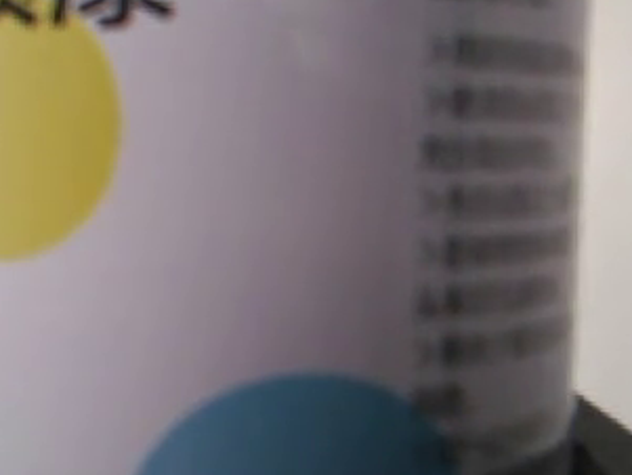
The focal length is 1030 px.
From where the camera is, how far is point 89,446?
2.64 inches

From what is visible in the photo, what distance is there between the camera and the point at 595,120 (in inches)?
8.83

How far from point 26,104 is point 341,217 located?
0.072 ft

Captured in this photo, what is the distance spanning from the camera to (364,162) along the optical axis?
0.069 meters

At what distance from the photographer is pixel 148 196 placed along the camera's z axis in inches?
2.56

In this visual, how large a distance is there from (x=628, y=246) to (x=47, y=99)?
174 millimetres

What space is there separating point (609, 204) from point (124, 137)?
0.567ft

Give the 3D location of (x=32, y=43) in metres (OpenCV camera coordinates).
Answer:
(-0.018, -0.012, 0.064)

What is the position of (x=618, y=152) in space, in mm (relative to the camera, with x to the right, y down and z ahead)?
(61, -18, 221)

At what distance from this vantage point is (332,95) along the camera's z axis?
0.067m

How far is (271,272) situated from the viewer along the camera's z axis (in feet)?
0.220

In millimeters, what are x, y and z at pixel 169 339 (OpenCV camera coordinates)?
(-9, 7, 66)

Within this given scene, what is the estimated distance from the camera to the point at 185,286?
0.066 m

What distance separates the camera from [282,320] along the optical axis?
0.222 feet

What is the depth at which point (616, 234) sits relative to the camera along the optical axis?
221 mm

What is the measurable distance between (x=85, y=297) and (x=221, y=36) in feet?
0.062
